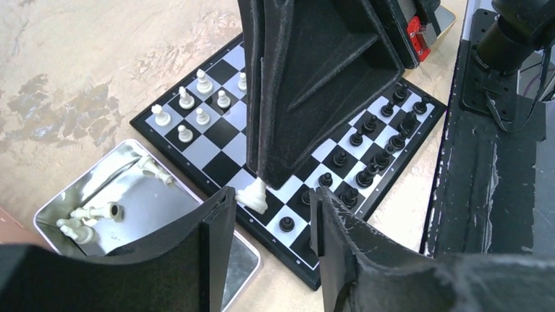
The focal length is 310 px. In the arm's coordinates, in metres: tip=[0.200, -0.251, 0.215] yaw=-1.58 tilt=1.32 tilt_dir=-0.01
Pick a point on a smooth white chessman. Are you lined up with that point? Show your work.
Smooth white chessman: at (252, 195)
Going straight down, the gripper lands at: (277, 193)
Gap right in the picture ≈ -0.012 m
Gap up in the picture ≈ 0.000 m
Picture right, in the arm's axes = (cos(yaw), sin(yaw)) = (cos(-1.58), sin(-1.58)) = (-0.009, -1.000)
Picture up, in the arm's axes = (-sin(yaw), cos(yaw)) = (1.000, -0.009)
Move = gap right · picture right + gap up · picture up = -0.012 · (-0.009, -1.000) + 0.000 · (1.000, -0.009) = (0.000, 0.012) m
Goal = tip + move = (0.200, -0.251) + (0.000, 0.012) = (0.200, -0.239) m
Distance to move = √(0.000² + 0.012²) = 0.012 m
Lined up (within 0.02 m)? 0.012 < 0.02, so yes
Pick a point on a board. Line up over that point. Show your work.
Board: at (209, 158)
Going straight down, the gripper lands at: (277, 193)
Gap right in the picture ≈ -0.084 m
Gap up in the picture ≈ 0.101 m
Picture right, in the arm's axes = (cos(yaw), sin(yaw)) = (cos(-1.58), sin(-1.58)) = (-0.009, -1.000)
Picture up, in the arm's axes = (-sin(yaw), cos(yaw)) = (1.000, -0.009)
Move = gap right · picture right + gap up · picture up = -0.084 · (-0.009, -1.000) + 0.101 · (1.000, -0.009) = (0.102, 0.083) m
Goal = tip + move = (0.200, -0.251) + (0.102, 0.083) = (0.302, -0.168) m
Distance to move = √(0.102² + 0.083²) = 0.132 m
Lined up before moving (within 0.02 m)? 0.132 ≥ 0.02, so no
